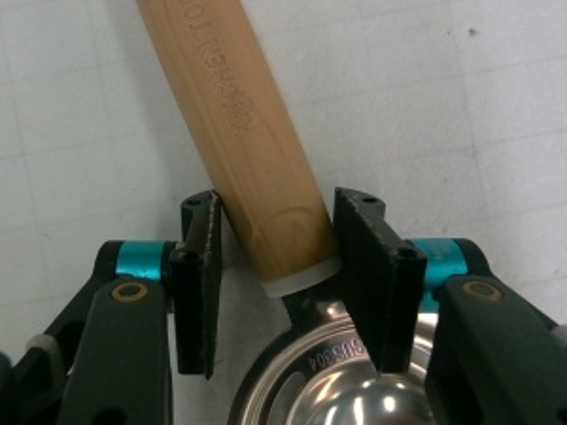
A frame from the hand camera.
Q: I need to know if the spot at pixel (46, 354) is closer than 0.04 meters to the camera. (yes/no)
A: no
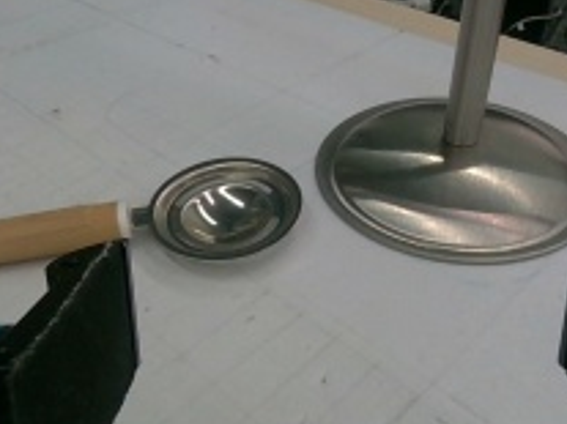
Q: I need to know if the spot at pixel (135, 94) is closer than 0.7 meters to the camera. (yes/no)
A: yes
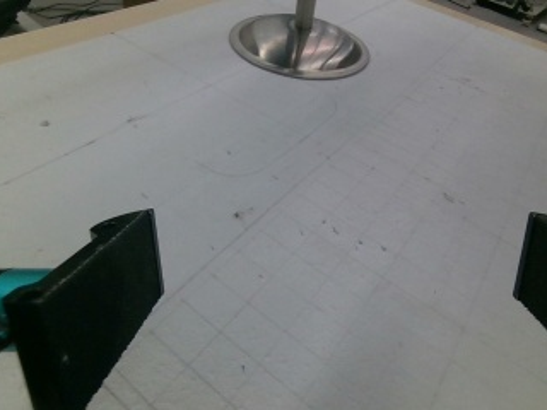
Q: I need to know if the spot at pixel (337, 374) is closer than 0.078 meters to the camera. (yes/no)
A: no
